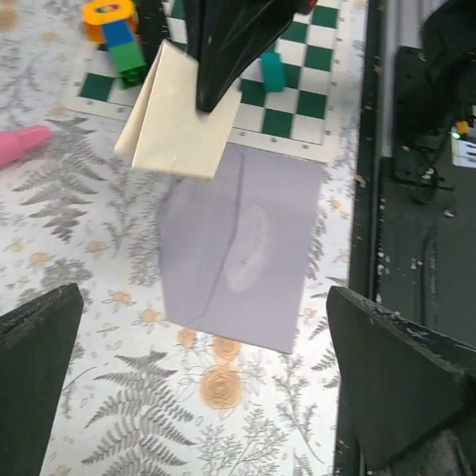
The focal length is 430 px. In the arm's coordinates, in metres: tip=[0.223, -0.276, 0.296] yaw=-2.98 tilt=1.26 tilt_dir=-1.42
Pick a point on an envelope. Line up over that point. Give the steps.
Envelope: pixel (174, 138)
Where the gripper would land: (193, 373)
Gap right in the picture ≈ -0.015 m
Gap up in the picture ≈ 0.115 m
Picture right, in the arm's axes = (cos(yaw), sin(yaw)) = (cos(-2.98), sin(-2.98)) = (-0.987, -0.161)
Picture up, in the arm's axes = (-sin(yaw), cos(yaw)) = (0.161, -0.987)
Move = gap right * picture right + gap up * picture up = -0.015 * (-0.987, -0.161) + 0.115 * (0.161, -0.987) = (0.033, -0.111) m
Goal = tip + move = (0.223, -0.276) + (0.033, -0.111) = (0.256, -0.387) m
Distance to move = sqrt(0.033^2 + (-0.111)^2) = 0.116 m
Lined up before the move (within 0.02 m)? 0.116 >= 0.02, so no
